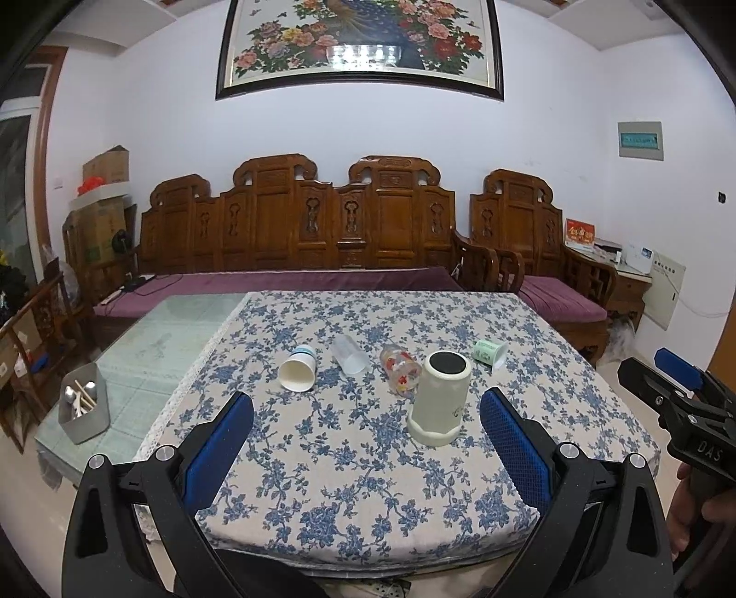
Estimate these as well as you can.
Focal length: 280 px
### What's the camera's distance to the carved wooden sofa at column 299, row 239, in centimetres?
155.3 centimetres

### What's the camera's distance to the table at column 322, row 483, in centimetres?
33.9 centimetres

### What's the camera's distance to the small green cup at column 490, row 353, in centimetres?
56.2 centimetres

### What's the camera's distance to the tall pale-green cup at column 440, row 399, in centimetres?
36.6 centimetres

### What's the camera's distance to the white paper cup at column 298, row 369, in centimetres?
50.2 centimetres

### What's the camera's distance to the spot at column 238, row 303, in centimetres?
86.1 centimetres

